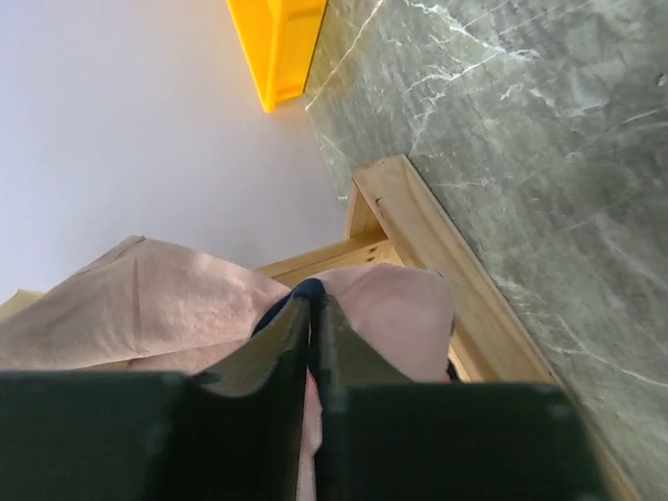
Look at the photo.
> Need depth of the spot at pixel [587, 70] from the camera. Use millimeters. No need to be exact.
Depth: 196 mm.
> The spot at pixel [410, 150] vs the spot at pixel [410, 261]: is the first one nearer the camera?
no
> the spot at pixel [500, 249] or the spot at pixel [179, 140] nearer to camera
The spot at pixel [500, 249] is in front.
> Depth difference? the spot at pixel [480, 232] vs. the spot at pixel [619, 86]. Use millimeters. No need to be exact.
129 mm behind.
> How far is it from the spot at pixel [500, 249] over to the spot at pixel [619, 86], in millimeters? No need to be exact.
Around 135 mm.
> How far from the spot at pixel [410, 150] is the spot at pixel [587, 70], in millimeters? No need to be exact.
My estimate is 186 mm.
